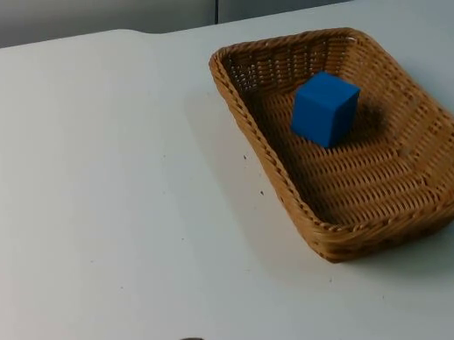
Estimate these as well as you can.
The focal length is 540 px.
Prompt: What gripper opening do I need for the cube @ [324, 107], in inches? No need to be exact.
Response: 3

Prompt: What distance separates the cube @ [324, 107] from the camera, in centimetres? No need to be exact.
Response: 54

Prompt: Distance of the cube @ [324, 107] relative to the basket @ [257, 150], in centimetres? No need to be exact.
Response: 9

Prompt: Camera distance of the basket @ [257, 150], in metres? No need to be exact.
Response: 0.51

